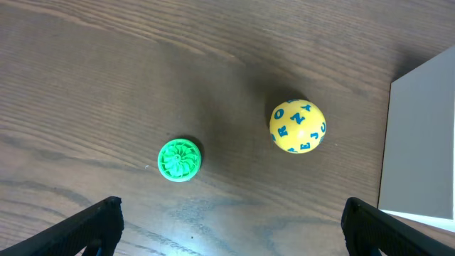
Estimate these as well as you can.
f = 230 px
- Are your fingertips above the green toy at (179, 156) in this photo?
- No.
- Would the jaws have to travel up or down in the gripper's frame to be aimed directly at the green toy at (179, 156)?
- Go down.
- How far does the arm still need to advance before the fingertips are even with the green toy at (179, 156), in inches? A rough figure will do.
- Around 6 inches forward.
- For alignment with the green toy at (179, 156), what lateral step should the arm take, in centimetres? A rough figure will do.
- My estimate is 6 centimetres left.
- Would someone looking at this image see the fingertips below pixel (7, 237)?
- No.
